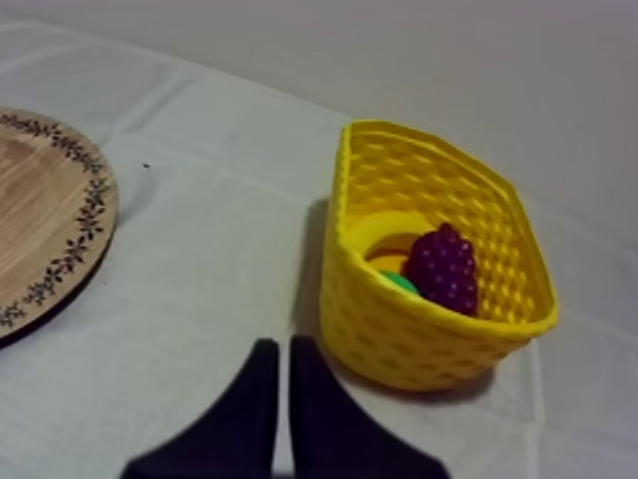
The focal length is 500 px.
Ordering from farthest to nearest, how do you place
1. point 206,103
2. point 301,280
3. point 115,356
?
point 206,103, point 301,280, point 115,356

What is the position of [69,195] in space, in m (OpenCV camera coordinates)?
(-0.209, -0.037, 0.378)

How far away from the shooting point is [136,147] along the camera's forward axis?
0.462 m

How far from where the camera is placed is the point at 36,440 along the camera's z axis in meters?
0.240

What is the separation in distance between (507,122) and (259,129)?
0.332 m

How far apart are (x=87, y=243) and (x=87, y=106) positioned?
0.731 ft

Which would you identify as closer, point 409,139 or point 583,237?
point 409,139

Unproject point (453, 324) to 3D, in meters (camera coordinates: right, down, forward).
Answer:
(0.079, 0.049, 0.280)

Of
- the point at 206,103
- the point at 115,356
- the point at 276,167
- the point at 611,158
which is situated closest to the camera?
the point at 115,356

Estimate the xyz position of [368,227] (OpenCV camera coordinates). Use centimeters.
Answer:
(4.5, -1.1, 44.5)

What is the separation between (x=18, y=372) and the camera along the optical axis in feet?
0.869

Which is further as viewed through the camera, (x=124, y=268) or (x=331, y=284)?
(x=124, y=268)

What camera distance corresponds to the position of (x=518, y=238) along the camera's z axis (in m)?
0.412

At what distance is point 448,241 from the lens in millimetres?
426

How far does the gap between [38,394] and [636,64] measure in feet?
2.454

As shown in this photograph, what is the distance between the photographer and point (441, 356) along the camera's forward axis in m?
0.307

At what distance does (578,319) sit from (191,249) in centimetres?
41.6

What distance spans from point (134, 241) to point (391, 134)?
23.6cm

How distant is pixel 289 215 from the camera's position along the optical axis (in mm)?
460

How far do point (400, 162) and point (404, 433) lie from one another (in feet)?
0.794

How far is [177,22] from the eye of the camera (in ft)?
1.990

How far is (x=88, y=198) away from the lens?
380mm
